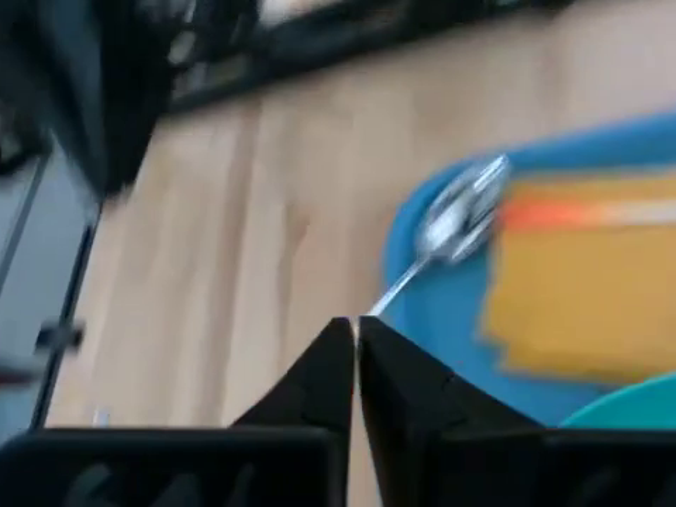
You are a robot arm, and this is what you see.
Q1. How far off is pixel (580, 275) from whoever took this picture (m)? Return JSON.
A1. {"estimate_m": 0.256}

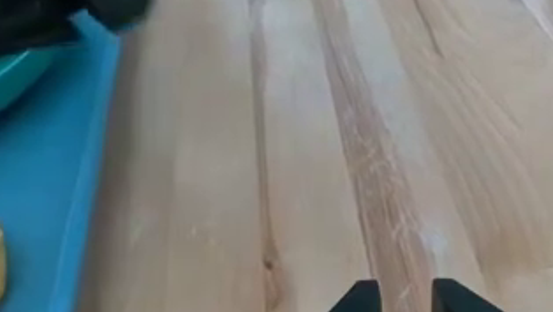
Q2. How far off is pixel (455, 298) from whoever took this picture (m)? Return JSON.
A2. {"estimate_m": 0.091}

